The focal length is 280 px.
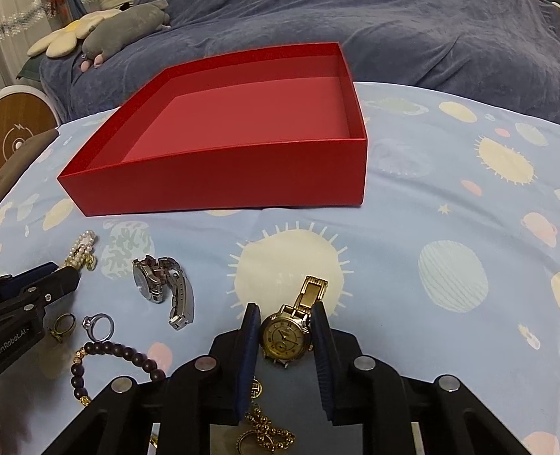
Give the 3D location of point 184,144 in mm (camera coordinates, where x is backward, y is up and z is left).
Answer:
(-259, 83, 95)

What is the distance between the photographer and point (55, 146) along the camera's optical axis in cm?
36.1

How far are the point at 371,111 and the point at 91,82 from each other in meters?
1.09

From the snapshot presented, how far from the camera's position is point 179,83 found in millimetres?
343

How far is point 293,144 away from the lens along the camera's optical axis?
5.67 inches

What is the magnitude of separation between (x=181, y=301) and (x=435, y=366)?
0.440ft

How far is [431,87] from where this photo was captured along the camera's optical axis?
1.951 feet

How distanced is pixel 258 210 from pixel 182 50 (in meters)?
0.80

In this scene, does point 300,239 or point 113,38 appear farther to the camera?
point 113,38

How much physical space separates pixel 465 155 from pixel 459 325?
0.515 ft

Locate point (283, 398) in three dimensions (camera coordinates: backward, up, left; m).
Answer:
(-0.110, -0.077, -0.001)

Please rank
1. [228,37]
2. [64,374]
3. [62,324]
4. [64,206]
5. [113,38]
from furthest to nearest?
[113,38]
[228,37]
[64,206]
[62,324]
[64,374]

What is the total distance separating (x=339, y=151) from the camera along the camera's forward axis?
14.4 cm

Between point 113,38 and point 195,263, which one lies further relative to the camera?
point 113,38

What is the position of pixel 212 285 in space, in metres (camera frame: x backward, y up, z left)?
(-0.154, -0.033, 0.039)

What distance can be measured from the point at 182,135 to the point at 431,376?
0.965 ft

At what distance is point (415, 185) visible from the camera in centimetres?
18.1

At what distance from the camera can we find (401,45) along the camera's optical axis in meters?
0.56

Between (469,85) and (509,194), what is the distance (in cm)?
61.4

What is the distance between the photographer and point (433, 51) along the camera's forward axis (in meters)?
0.54

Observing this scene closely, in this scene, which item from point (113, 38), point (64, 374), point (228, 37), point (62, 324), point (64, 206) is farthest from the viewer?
point (113, 38)

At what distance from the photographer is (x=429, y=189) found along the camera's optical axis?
0.18 meters

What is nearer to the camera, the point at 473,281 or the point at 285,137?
the point at 473,281
